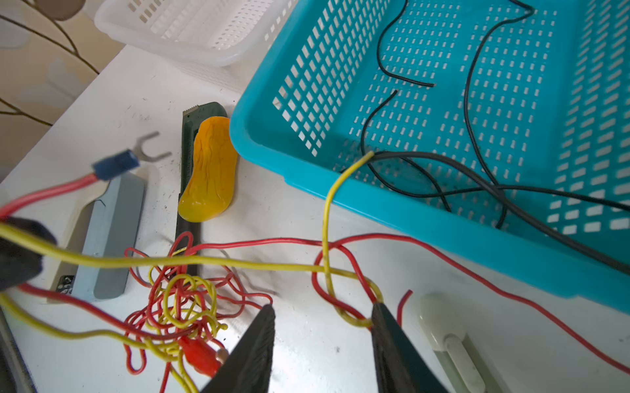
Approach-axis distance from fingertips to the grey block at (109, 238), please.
To be level with the grey block at (109, 238), the gripper must still advance 0.137 m.
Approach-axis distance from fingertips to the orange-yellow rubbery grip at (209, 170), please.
To be level with the orange-yellow rubbery grip at (209, 170), the gripper must still advance 0.155 m.
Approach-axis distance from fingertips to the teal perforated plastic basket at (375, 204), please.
To be level with the teal perforated plastic basket at (375, 204), the gripper must still advance 0.038 m.
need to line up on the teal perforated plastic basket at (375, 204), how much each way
To center the teal perforated plastic basket at (375, 204) on the tool axis, the gripper moves 0.029 m to the right and 0.030 m up.
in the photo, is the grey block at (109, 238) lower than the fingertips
No.
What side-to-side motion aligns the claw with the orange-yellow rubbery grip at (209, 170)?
Seen from the wrist camera, the orange-yellow rubbery grip at (209, 170) is offset from the fingertips by 0.116 m to the left.
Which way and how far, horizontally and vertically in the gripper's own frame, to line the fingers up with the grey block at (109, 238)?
The alignment correction needed for the grey block at (109, 238) in the gripper frame is 0.235 m to the left and 0.067 m down.
